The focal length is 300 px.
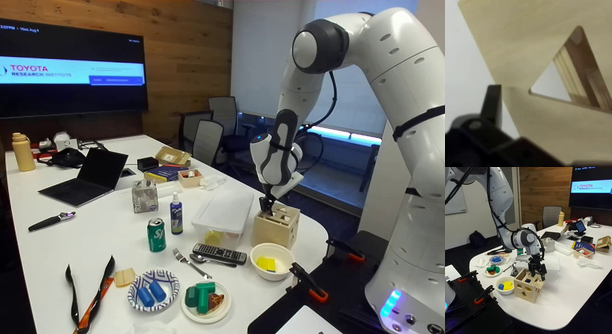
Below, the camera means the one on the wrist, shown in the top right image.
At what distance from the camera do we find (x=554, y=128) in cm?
18.4

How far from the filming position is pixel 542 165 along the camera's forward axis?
0.09m

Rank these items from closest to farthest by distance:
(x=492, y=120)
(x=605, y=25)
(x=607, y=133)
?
(x=492, y=120) < (x=605, y=25) < (x=607, y=133)

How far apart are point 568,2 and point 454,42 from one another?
0.20m

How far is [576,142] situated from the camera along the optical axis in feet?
0.60

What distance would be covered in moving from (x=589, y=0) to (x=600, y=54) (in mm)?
29

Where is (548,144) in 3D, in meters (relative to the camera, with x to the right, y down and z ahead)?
(0.012, 0.038, 0.189)

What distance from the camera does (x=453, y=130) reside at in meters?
0.12

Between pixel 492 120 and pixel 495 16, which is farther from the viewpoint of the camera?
pixel 495 16

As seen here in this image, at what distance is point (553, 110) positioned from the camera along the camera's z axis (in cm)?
18.0

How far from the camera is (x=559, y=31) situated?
0.16 m

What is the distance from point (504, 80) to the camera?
0.18 m

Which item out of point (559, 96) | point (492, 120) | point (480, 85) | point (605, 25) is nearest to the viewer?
point (492, 120)

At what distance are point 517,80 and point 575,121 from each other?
4.3 centimetres

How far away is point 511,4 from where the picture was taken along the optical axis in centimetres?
16.1

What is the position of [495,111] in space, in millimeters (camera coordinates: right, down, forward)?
(-14, 12, 131)

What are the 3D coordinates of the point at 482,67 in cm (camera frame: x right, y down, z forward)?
(-5.1, -1.8, 32.3)

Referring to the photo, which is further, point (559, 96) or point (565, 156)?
point (559, 96)

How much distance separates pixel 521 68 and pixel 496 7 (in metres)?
0.04

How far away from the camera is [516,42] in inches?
6.73

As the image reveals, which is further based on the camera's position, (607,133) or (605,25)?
(607,133)

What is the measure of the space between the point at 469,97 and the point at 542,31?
201mm

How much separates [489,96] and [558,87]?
15.7cm
